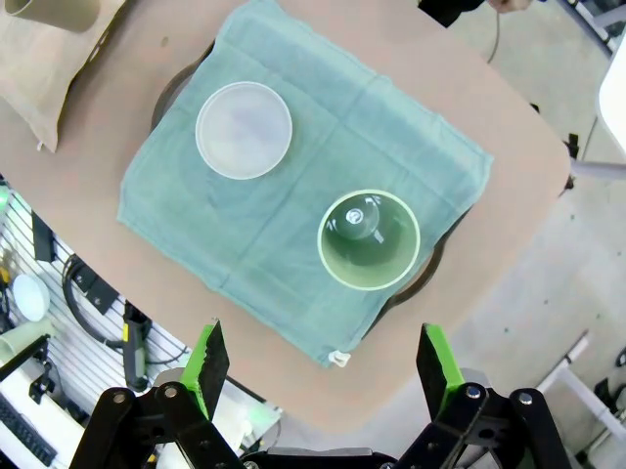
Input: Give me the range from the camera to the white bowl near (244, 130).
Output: ~42.8cm
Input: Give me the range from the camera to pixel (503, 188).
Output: ~44.4cm
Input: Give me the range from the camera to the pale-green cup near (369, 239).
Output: ~42.2cm
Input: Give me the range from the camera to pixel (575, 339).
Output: ~141.2cm
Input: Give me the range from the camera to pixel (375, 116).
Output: ~41.1cm
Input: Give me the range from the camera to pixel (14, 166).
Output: ~46.1cm
